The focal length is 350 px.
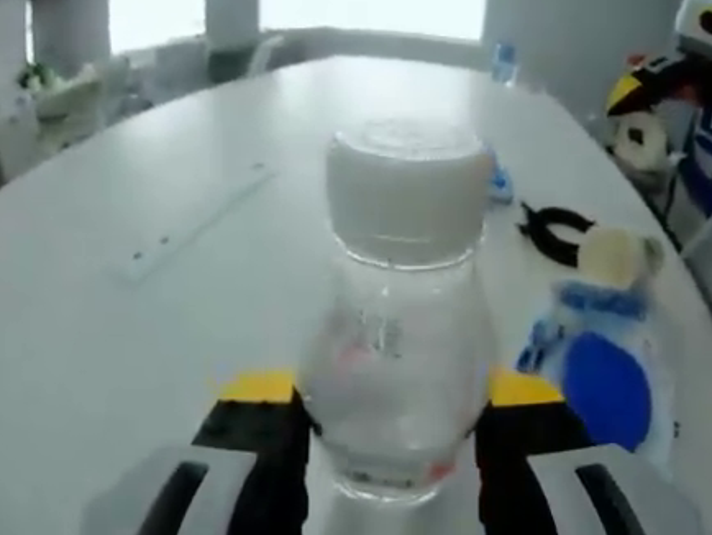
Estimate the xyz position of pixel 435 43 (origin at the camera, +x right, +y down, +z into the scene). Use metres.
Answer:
(0.518, -1.506, 1.959)

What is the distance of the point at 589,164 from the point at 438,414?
0.671 m

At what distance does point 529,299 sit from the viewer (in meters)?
0.270

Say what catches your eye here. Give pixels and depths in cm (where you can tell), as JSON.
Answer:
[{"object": "small bottle", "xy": [506, 61], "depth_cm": 130.2}, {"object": "long pale strip", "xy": [202, 220], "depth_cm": 35.7}, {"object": "clear plastic bottle", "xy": [397, 332]}, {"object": "white table", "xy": [63, 332]}, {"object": "packet", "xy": [596, 373], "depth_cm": 19.3}]

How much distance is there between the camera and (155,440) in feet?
0.554

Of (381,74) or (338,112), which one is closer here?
(338,112)

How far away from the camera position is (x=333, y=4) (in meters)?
2.033

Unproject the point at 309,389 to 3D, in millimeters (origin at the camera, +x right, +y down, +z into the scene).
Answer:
(-13, 34, 91)

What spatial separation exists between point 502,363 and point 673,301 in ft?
0.761

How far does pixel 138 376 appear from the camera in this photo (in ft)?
0.664

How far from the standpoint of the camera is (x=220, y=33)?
2.378 metres

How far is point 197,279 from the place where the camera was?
28.4 centimetres

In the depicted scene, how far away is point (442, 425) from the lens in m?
0.079

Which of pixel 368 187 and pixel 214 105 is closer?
pixel 368 187

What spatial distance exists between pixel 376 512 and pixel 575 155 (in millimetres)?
708

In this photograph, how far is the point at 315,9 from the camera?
6.870 ft

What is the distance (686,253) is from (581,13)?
2.179 m

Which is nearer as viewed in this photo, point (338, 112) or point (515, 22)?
point (338, 112)
